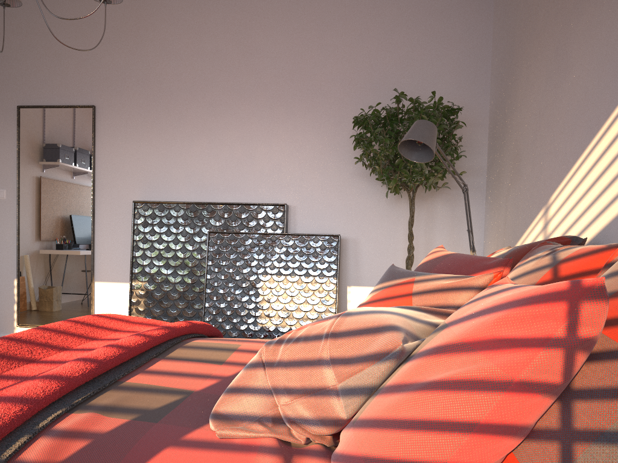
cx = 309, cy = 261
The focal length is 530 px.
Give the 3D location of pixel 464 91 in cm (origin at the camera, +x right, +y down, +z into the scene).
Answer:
(116, -126, 399)

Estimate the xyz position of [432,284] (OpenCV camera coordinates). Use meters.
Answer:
(0.42, 0.08, 1.84)

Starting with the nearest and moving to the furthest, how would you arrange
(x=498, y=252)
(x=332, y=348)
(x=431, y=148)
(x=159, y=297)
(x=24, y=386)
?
1. (x=332, y=348)
2. (x=24, y=386)
3. (x=498, y=252)
4. (x=431, y=148)
5. (x=159, y=297)

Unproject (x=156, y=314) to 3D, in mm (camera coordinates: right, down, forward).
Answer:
(-1215, 430, 4243)

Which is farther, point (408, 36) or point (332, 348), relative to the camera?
point (408, 36)

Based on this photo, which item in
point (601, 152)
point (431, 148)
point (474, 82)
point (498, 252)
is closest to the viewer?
point (601, 152)

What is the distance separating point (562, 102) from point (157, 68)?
315 cm

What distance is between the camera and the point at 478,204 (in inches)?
158

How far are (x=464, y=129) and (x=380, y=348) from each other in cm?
329

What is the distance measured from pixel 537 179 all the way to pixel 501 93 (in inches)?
44.9

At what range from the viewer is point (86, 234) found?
14.5 feet

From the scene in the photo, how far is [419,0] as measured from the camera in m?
4.00

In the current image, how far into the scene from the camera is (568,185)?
7.31 feet

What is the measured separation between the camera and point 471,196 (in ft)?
13.2

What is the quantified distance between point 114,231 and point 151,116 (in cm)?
99

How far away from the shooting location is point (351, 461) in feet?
3.18

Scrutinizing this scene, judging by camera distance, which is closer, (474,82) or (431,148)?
(431,148)

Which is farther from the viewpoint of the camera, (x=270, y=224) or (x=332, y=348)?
(x=270, y=224)

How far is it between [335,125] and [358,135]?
1.64 feet

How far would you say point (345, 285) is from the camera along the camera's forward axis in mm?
4170

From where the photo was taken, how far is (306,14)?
4.11 m

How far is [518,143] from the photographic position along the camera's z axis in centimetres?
309

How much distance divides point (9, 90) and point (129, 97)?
3.47 feet
